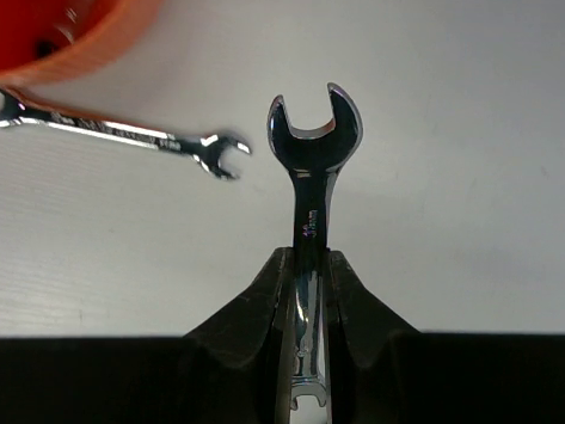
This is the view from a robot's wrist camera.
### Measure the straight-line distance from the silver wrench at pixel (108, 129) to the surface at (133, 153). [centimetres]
1.9 centimetres

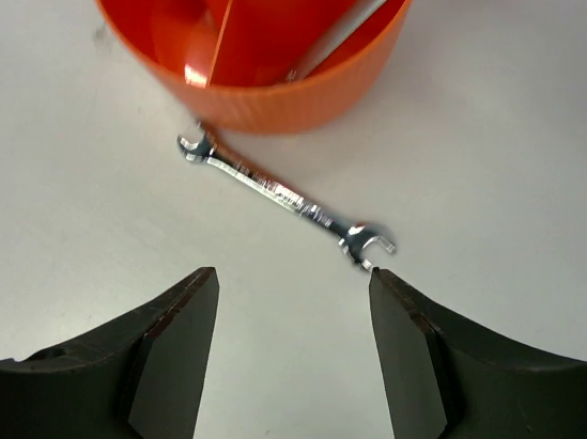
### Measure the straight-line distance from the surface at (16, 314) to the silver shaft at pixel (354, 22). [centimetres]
26.3 centimetres

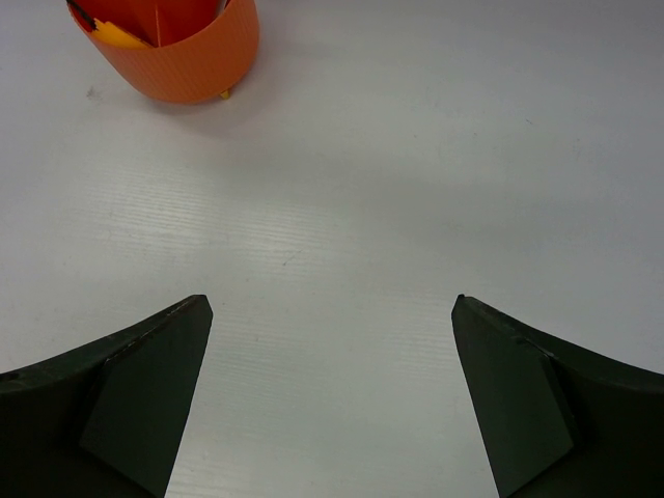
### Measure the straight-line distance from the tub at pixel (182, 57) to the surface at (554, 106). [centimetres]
33.9 centimetres

